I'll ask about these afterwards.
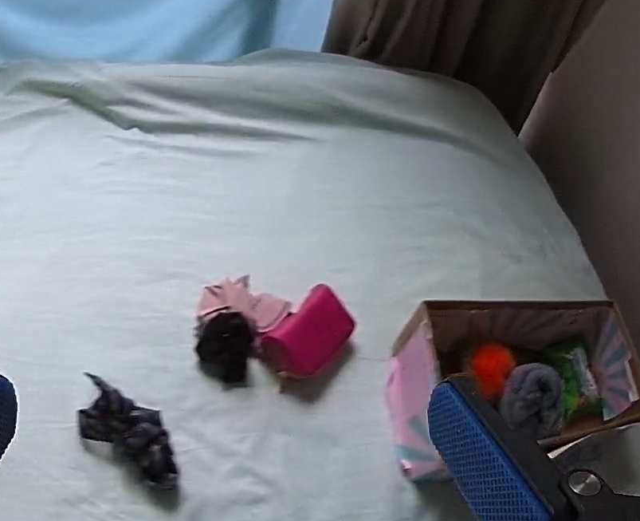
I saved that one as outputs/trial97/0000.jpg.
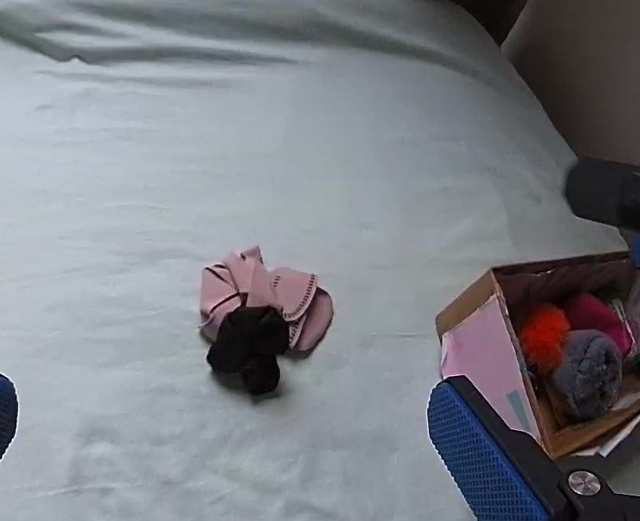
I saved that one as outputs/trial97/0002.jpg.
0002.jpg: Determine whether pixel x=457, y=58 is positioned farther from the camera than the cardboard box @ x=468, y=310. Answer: Yes
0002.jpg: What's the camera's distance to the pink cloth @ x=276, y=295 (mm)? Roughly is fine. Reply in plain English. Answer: Looking through the camera, the pink cloth @ x=276, y=295 is about 379 millimeters away.
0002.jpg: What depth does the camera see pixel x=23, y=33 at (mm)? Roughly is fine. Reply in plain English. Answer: Pixel x=23, y=33 sits 431 millimeters from the camera.
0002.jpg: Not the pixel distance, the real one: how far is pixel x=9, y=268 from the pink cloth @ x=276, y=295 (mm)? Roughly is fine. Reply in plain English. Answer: Pixel x=9, y=268 and the pink cloth @ x=276, y=295 are 213 millimeters apart.
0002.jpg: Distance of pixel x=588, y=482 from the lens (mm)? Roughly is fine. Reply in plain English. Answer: Pixel x=588, y=482 has a depth from the camera of 71 millimeters.
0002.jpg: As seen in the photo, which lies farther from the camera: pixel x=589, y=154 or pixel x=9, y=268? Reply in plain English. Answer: Looking at pixel x=589, y=154 and pixel x=9, y=268, the one further back is pixel x=589, y=154.
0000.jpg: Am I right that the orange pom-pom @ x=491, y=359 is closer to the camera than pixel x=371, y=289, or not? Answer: Yes
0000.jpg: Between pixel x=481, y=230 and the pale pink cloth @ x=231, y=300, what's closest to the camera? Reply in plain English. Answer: From the camera's viewpoint, the closer of pixel x=481, y=230 and the pale pink cloth @ x=231, y=300 is the pale pink cloth @ x=231, y=300.
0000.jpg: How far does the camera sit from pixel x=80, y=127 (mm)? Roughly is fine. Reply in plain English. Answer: The picture puts pixel x=80, y=127 at a depth of 633 millimeters.
